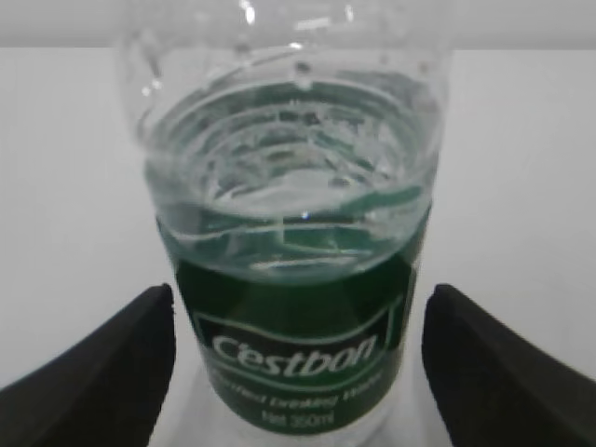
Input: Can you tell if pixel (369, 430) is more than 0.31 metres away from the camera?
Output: No
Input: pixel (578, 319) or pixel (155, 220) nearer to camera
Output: Pixel (578, 319)
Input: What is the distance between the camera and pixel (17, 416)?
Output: 0.065 metres
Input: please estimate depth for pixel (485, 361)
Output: 0.086 metres
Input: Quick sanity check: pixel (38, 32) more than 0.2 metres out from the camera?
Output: Yes
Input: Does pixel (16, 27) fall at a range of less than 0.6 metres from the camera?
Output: Yes
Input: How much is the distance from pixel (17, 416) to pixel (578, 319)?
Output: 0.158 metres
